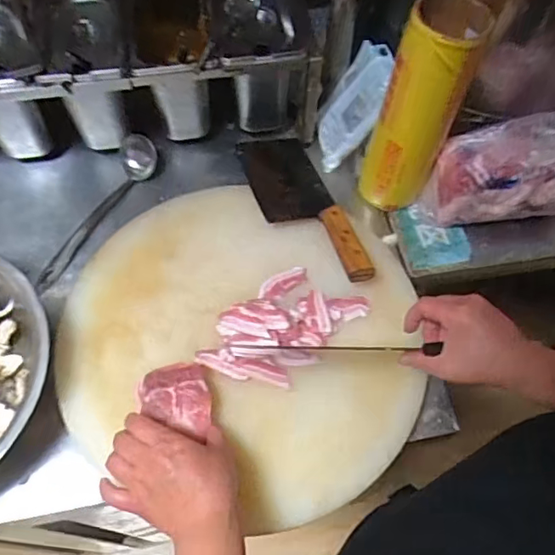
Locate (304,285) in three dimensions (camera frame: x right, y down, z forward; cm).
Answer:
(3.3, 0.9, 64.7)

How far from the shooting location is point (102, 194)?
2.512ft

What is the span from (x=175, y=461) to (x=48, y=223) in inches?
16.93

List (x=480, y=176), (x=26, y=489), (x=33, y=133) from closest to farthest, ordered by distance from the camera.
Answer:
1. (x=26, y=489)
2. (x=480, y=176)
3. (x=33, y=133)

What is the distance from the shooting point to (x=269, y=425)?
572 mm

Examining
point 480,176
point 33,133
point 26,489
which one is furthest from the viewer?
point 33,133

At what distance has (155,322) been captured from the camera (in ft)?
2.065

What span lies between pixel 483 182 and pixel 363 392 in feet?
0.958

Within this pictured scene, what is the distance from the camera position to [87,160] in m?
0.774

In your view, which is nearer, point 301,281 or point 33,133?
point 301,281

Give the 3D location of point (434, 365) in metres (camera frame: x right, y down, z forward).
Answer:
(0.144, 0.080, 0.492)

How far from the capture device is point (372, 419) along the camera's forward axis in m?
0.574

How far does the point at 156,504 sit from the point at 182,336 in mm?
206

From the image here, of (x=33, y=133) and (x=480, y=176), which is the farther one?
(x=33, y=133)

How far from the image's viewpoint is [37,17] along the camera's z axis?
695 millimetres

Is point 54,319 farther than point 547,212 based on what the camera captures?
No

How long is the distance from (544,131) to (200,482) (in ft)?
1.810

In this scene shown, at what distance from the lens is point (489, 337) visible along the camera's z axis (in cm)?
47.7

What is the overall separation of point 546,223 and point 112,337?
0.590 m

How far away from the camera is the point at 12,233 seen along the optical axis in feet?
2.424

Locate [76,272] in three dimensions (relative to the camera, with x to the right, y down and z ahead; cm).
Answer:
(-25.1, -0.6, 67.4)

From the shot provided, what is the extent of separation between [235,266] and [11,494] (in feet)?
1.117

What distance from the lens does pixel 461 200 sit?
67.1 centimetres
